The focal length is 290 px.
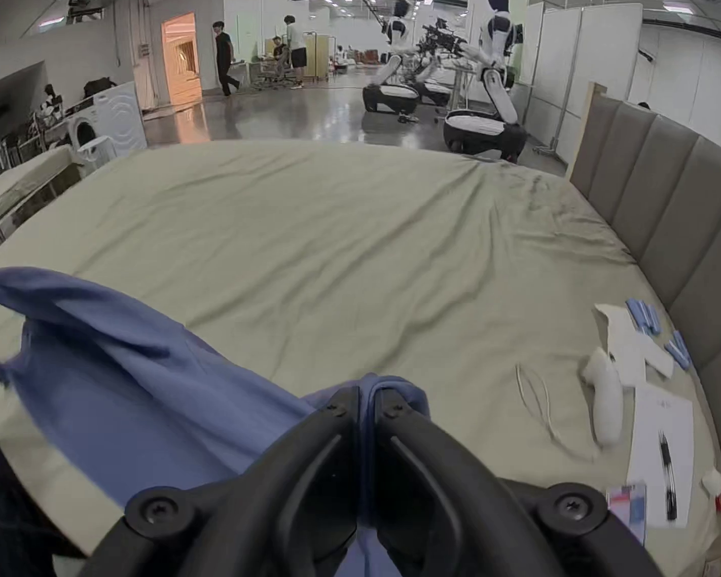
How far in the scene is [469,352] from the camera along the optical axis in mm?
339

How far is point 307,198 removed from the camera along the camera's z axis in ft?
1.979

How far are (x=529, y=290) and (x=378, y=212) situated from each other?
0.321 meters

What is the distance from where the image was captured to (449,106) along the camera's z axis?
3.900 metres

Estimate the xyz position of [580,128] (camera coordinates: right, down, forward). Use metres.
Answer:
(0.767, -0.543, 0.702)

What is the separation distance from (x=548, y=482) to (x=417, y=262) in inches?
14.23

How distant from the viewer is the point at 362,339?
35.1 cm

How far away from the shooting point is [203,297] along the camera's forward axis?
1.265 ft

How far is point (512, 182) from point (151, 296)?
91.6cm

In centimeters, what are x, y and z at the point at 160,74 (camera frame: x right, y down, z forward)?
(-517.0, -536.9, 480.8)

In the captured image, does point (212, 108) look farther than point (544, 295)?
Yes

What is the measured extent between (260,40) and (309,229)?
8.318m

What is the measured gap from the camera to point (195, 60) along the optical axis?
4.995m

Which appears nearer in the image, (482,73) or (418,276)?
(418,276)

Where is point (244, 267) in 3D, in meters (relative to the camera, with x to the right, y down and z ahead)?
(-0.185, -0.032, 0.435)

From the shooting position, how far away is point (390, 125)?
2.921 metres

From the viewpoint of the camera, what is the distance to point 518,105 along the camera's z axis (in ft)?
10.733

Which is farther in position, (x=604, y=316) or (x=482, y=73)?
(x=482, y=73)

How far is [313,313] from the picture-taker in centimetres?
37.7

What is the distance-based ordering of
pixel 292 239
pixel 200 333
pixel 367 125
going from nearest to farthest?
1. pixel 200 333
2. pixel 292 239
3. pixel 367 125

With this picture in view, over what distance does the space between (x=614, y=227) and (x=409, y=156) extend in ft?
2.128

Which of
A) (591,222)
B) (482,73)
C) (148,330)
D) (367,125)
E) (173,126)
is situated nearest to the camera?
(148,330)

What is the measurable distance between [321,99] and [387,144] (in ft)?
9.289
